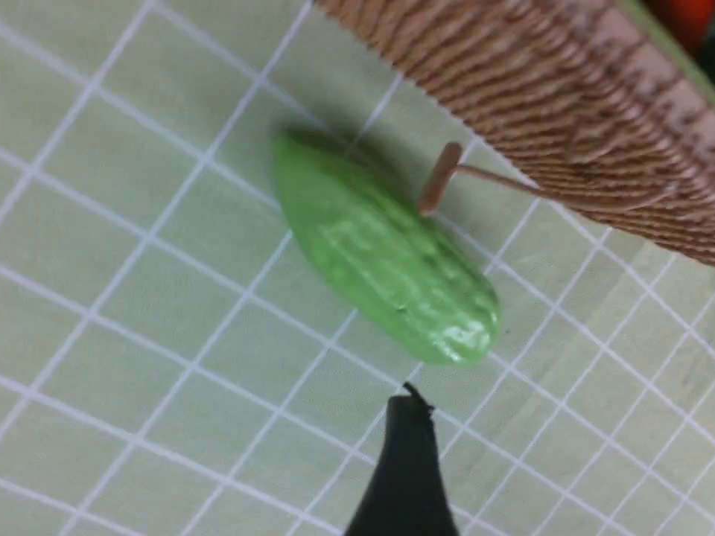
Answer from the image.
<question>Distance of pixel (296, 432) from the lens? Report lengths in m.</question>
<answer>0.301</answer>
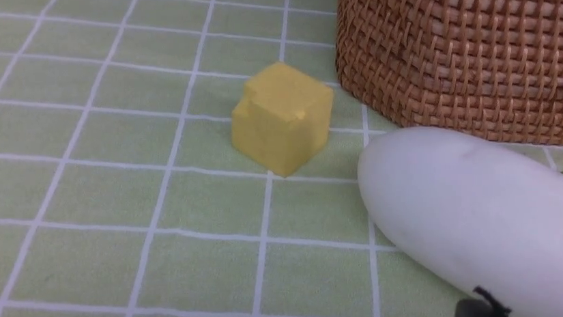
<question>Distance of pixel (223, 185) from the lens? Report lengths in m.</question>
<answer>0.283</answer>
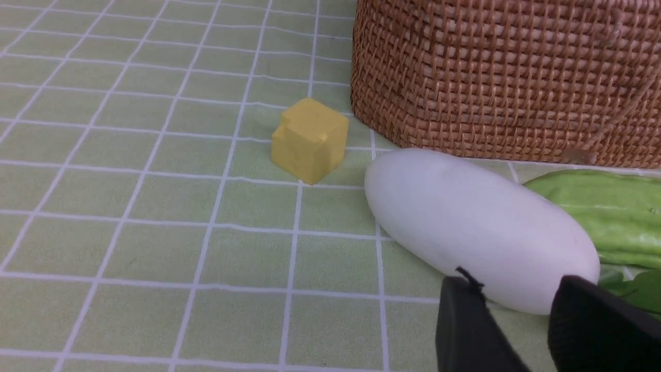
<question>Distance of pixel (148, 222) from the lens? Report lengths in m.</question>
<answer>0.256</answer>
